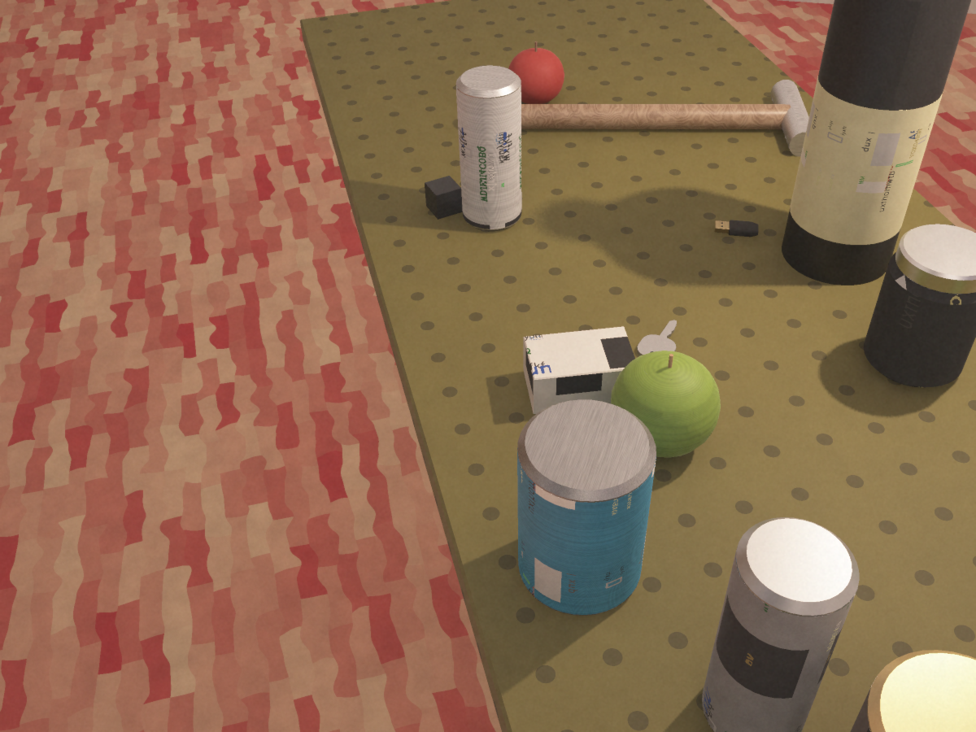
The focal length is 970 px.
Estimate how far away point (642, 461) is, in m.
0.504
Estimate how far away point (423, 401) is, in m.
0.700
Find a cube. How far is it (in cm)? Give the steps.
Location: (443, 197)
Endpoints: (438, 179), (449, 216)
Apparent size = sqrt((449 - 438)**2 + (216 - 179)**2) = 39 px
Physical size ~ 3.4 cm
Depth = focal length * physical size / apparent size = 970 * 3.4 / 39 = 84.6 cm
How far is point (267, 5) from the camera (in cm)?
337.8
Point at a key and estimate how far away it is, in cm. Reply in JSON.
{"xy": [658, 341], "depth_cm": 73.7}
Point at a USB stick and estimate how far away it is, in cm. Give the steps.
Location: (737, 228)
Endpoints: (715, 226), (758, 229)
Apparent size = sqrt((758 - 715)**2 + (229 - 226)**2) = 43 px
Physical size ~ 3.7 cm
Depth = focal length * physical size / apparent size = 970 * 3.7 / 43 = 83.5 cm
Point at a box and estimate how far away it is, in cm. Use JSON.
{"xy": [574, 365], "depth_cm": 67.3}
